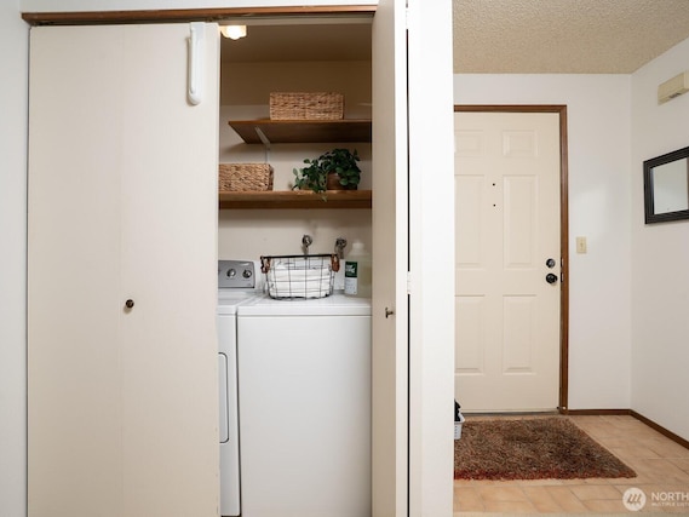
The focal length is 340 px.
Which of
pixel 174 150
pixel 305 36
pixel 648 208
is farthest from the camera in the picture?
pixel 648 208

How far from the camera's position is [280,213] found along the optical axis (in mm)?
2018

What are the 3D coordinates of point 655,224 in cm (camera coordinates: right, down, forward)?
(205, -22, 223)

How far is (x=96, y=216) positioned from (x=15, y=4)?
823 millimetres

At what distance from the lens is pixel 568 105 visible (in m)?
2.44

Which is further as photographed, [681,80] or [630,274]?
[630,274]

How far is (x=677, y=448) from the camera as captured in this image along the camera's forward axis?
2.01 meters

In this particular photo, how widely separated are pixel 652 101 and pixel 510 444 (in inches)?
95.2

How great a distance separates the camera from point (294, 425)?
139 centimetres

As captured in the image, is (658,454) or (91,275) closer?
(91,275)

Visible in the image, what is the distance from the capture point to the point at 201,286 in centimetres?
127

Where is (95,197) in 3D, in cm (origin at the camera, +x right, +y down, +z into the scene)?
(-92, -22, 128)

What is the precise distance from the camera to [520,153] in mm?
2451

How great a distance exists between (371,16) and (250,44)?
2.83 feet

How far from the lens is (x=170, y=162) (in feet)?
4.17

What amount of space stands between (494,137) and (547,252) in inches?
35.9

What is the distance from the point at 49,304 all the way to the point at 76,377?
29 centimetres

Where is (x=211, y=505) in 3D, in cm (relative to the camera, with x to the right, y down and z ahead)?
(-49, 92, 127)

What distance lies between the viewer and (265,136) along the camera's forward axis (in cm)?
189

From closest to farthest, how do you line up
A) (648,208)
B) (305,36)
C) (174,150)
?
(174,150), (305,36), (648,208)

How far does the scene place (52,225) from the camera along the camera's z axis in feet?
4.21

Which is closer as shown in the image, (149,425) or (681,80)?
(149,425)

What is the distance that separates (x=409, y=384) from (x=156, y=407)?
0.95 m
